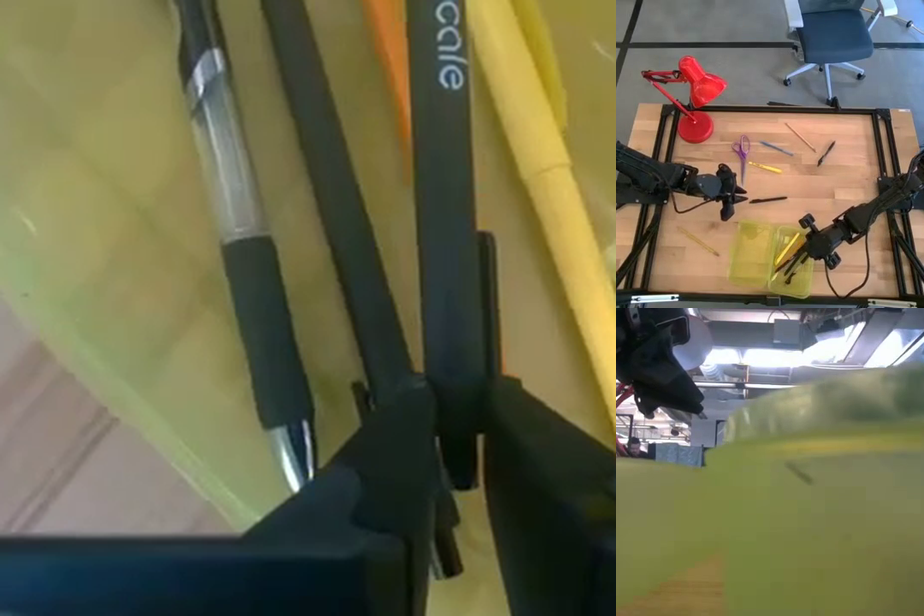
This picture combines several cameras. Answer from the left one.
The spot at pixel [270, 457] sits 13.0 cm from the camera.
The distance separating the black pen seen at [439, 178] and the spot at pixel [281, 372] is roughly 4.9 cm.
The additional distance from the camera to the spot at pixel [281, 372], beyond the black pen seen at [439, 178], is 2.7 cm.
The camera's distance to the spot at pixel [16, 42] comes out to 15.0 cm.
The distance of the spot at pixel [296, 67] from the spot at pixel [401, 541] is about 11.4 cm.
From the viewpoint of this photo, the spot at pixel [554, 325] is 13.9 cm away.
In this image, the depth of the spot at pixel [401, 541] is roughly 6.1 cm.
The depth at the spot at pixel [586, 156] is 15.1 cm.
